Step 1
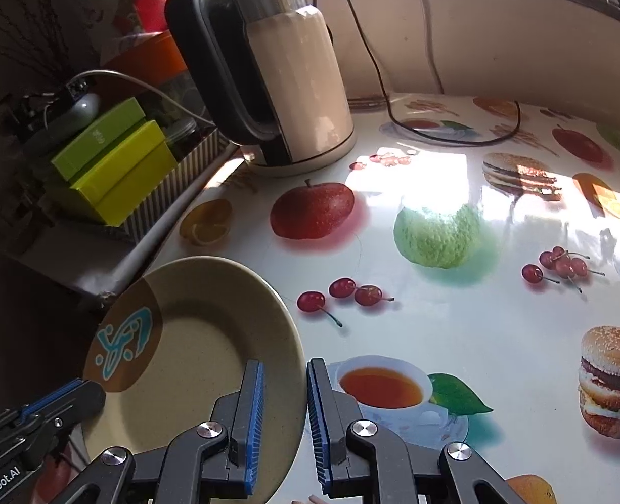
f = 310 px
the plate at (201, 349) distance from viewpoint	142 mm
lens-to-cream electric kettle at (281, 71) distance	258 mm
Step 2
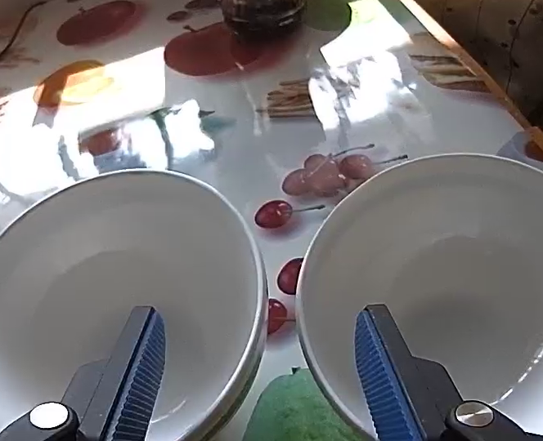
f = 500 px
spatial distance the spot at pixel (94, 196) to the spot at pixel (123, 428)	111 mm
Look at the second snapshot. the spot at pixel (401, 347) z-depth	101 mm
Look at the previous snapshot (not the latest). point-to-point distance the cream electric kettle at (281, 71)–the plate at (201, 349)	251 mm
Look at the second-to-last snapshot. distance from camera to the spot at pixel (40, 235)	543 mm
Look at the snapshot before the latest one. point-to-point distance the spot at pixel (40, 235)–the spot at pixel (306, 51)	718 mm
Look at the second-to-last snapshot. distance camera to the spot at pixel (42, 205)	484 mm
